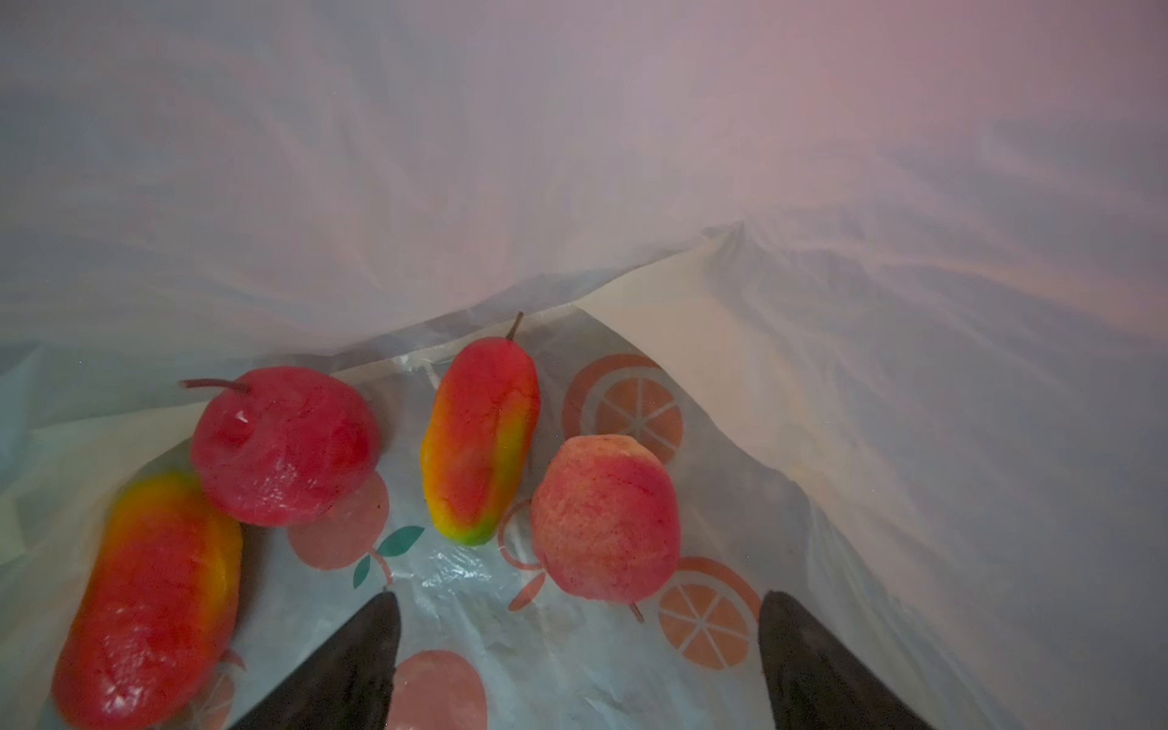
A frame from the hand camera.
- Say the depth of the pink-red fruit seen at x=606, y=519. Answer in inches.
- I'd estimate 5.8in.
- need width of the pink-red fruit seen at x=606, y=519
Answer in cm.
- The pink-red fruit seen at x=606, y=519: about 5.6cm.
